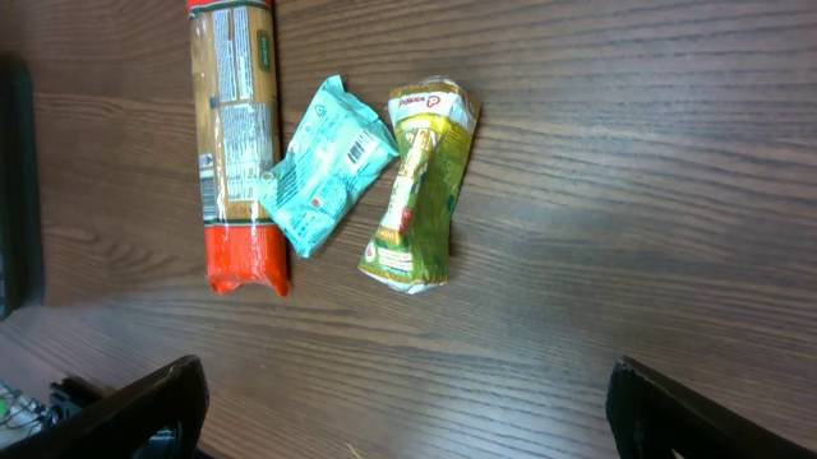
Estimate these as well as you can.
Distance of the green tea packet at (432, 109) from the gripper fingertips? Answer in mm. -> Approx. 193 mm
Quick one: depth of the teal packet at (341, 148)? Answer in mm. -> Approx. 311 mm
Looking at the image, is the teal packet at (341, 148) situated on the gripper's left or right? -> Left
